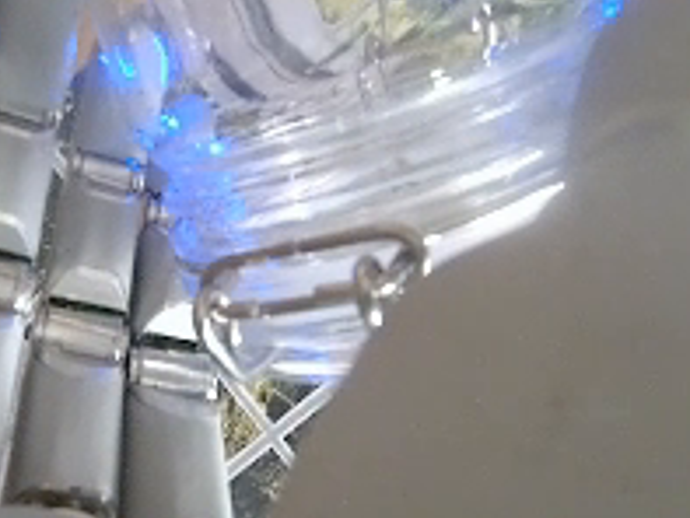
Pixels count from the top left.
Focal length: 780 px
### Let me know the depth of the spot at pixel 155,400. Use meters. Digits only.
0.118

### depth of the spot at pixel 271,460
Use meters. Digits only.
0.618

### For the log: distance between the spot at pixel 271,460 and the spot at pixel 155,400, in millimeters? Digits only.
518

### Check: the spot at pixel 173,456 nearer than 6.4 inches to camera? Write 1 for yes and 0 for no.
1

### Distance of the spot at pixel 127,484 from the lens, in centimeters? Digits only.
11.1

